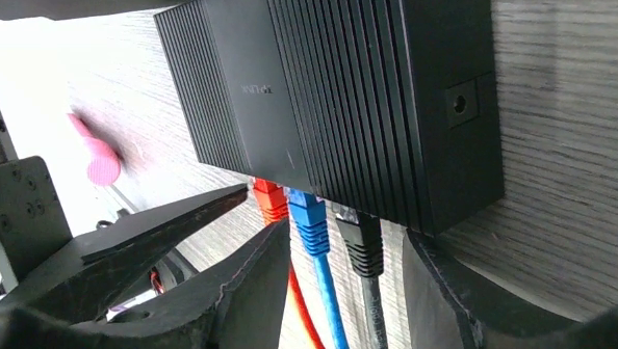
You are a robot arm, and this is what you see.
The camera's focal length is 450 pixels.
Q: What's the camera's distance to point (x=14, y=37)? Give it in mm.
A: 673 mm from the camera.
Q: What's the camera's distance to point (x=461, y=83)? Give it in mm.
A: 97 mm from the camera.
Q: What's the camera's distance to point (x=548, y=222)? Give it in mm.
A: 105 mm from the camera.
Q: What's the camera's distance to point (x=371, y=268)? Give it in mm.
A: 147 mm from the camera.
